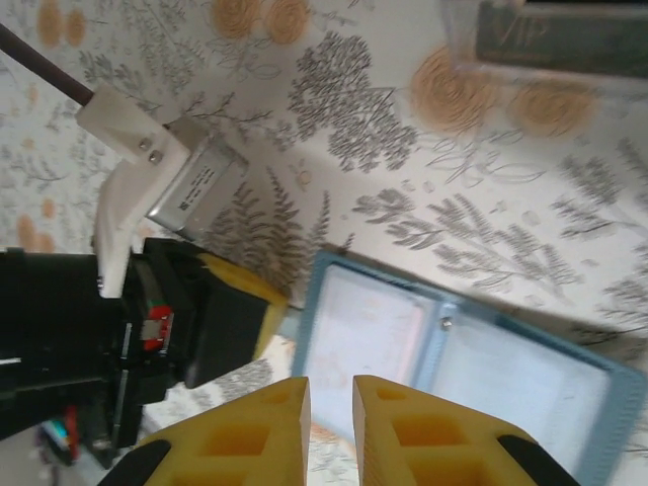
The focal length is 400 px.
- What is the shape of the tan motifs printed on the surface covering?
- Round, with spiral swirls
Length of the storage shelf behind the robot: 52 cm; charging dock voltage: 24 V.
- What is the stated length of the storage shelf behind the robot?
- The storage shelf behind the robot is stated to be 52 cm long.
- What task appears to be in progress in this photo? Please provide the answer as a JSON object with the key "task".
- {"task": "handling a blue-framed container with two robot grippers"}
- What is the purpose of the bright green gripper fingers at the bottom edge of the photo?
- The fingers are yellow, not green.
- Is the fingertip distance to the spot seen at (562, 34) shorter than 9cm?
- No
